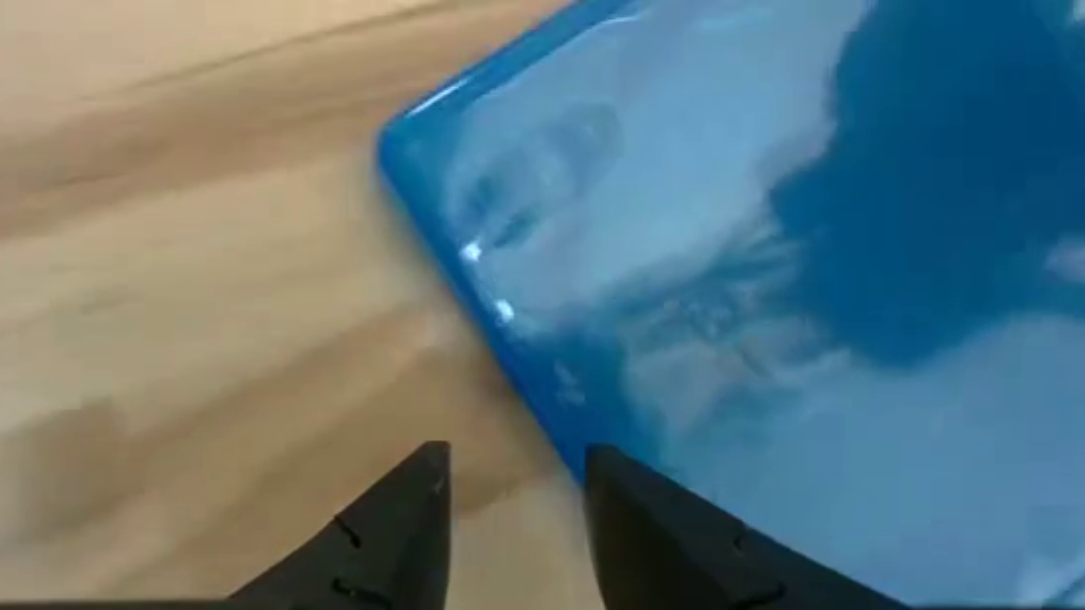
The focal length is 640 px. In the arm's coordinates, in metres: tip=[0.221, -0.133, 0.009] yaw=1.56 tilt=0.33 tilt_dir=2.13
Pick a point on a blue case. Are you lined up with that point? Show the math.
Blue case: at (745, 193)
Going straight down, the gripper lands at: (498, 450)
Gap right in the picture ≈ 0.047 m
Gap up in the picture ≈ 0.048 m
Picture right, in the arm's axes = (cos(yaw), sin(yaw)) = (cos(1.56), sin(1.56)) = (0.011, 1.000)
Picture up, in the arm's axes = (-sin(yaw), cos(yaw)) = (-1.000, 0.011)
Move = gap right * picture right + gap up * picture up = 0.047 * (0.011, 1.000) + 0.048 * (-1.000, 0.011) = (-0.047, 0.048) m
New position = tip + move = (0.221, -0.133) + (-0.047, 0.048) = (0.174, -0.085) m
Distance to move = sqrt((-0.047)^2 + 0.048^2) = 0.067 m
Lined up (within 0.02 m)? 0.067 >= 0.02, so no
